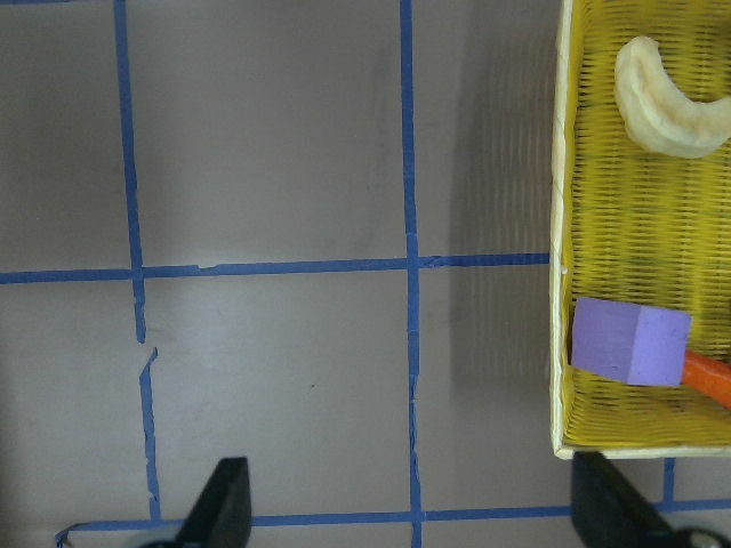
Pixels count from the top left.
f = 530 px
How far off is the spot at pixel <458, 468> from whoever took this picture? 0.492 m
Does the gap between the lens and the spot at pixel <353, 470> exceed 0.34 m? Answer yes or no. Yes
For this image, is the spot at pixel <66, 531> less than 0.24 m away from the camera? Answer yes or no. No
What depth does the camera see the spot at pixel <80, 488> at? 0.495 m
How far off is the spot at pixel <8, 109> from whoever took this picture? 0.452 m
